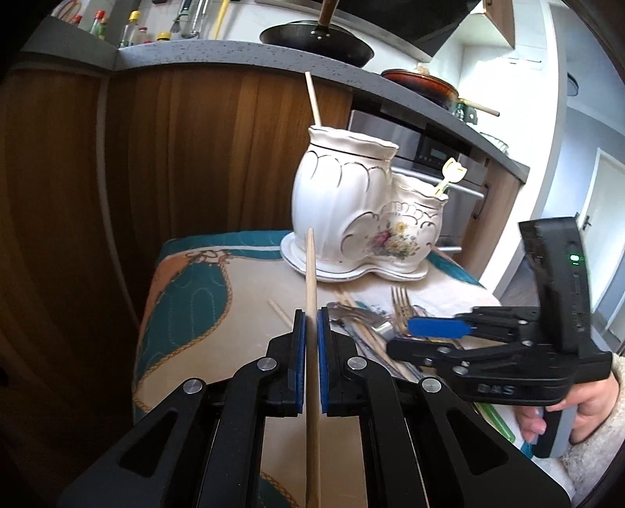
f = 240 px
Prompt: Along the viewing direction, how far away is pixel (x=149, y=303)?
Response: 18 cm.

Prompt: Do you think pixel (x=295, y=224) or pixel (x=145, y=258) is closer to the camera?
Response: Pixel (x=295, y=224).

Prompt: Measure pixel (x=295, y=224) to pixel (x=346, y=330), straight line.
Response: 11 cm.

Prompt: Pick the nearer of pixel (x=200, y=107) and pixel (x=234, y=148).
Response: Pixel (x=200, y=107).

